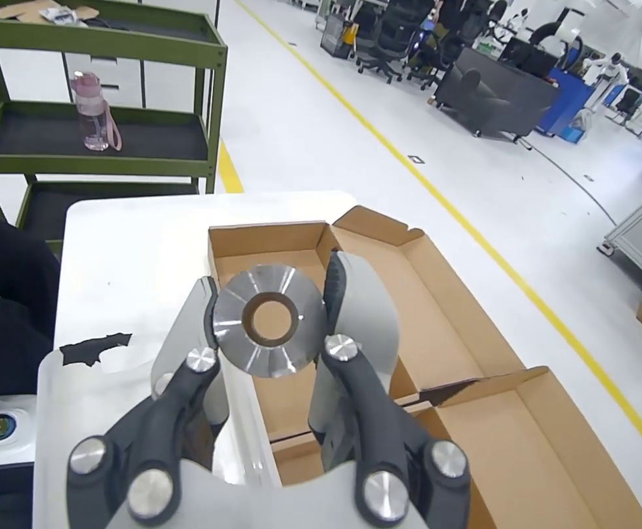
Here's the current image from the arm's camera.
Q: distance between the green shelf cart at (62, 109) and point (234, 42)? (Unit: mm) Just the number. 2976
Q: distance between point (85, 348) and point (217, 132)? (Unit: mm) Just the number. 786
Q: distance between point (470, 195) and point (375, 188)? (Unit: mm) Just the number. 798
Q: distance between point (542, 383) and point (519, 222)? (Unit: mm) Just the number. 2168
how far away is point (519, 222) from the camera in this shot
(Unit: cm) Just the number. 233.5
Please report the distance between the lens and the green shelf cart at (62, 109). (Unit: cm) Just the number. 92.8
